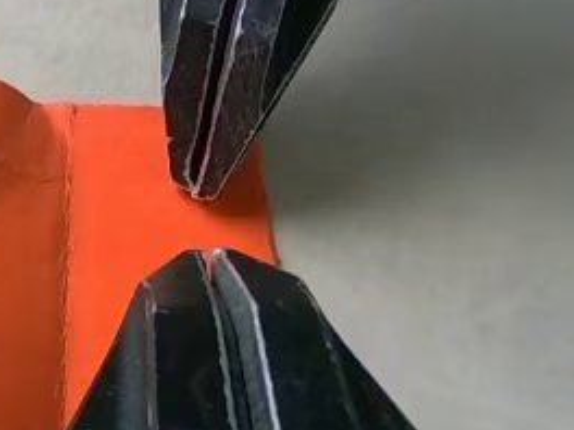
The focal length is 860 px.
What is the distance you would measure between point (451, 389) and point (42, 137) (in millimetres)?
81

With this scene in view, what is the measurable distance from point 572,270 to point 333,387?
4.07 inches

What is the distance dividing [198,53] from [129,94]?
0.029m

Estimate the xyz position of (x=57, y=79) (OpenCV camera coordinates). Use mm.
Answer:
(-45, -27, 163)

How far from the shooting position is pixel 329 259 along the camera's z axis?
6.01 inches

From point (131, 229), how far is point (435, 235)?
0.056 meters

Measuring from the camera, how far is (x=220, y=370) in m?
0.071

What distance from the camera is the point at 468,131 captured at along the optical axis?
0.577 feet

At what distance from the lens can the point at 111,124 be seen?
0.508 feet

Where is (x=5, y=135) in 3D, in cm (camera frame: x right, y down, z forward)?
(-4.7, -1.3, 13.9)

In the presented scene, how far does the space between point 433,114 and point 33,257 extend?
0.087 meters

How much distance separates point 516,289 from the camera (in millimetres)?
158

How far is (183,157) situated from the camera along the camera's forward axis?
0.145 meters

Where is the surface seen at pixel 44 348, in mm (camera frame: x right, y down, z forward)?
(-34, 19, 117)

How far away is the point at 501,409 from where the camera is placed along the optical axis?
0.145 metres

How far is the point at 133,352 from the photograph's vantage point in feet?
0.236

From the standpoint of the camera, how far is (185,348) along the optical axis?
0.072 meters
